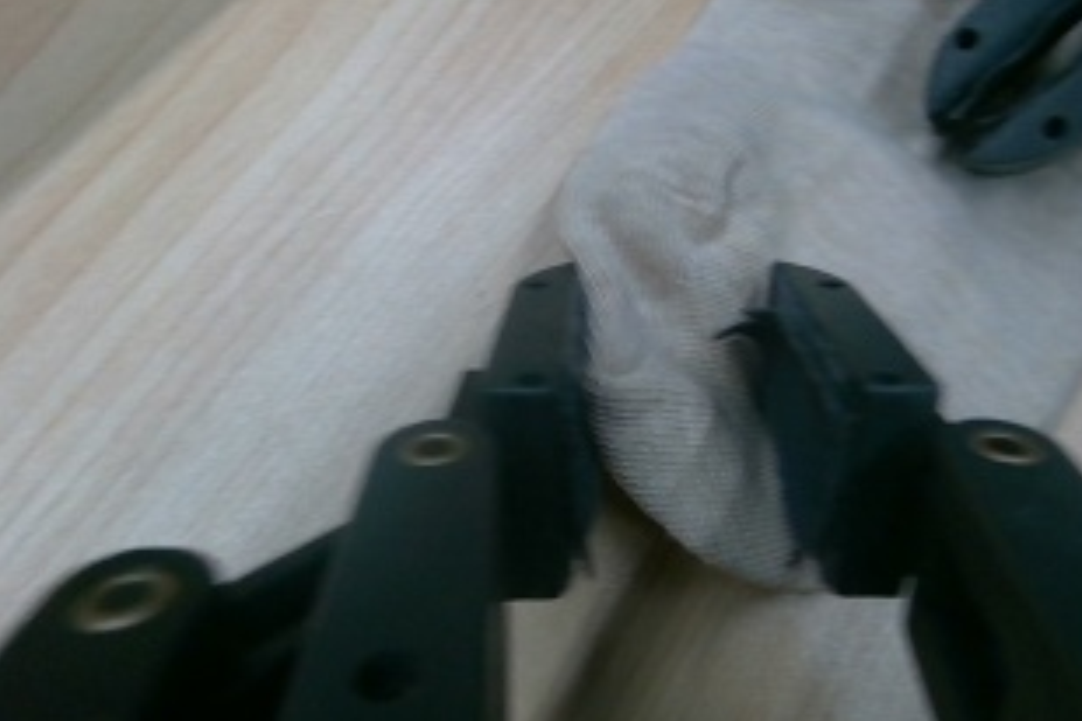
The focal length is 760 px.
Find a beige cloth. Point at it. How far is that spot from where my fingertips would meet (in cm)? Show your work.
Where the fingertips would meet: pixel (691, 356), depth ~ 11.2 cm
Beige cloth: pixel (761, 159), depth ~ 10.6 cm
Ahead = object depth - fingertip depth = 10.6 - 11.2 = -0.6 cm
Right of the fingertips ~ 0.9 cm
Down from the fingertips ~ -2.8 cm
Straight-line distance = sqrt(ahead**2 + right**2 + down**2) = sqrt((-0.6)**2 + 0.9**2 + (-2.8)**2) = 3.0 cm
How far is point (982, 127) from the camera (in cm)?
11.6
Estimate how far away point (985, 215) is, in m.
0.115
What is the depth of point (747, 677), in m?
0.098
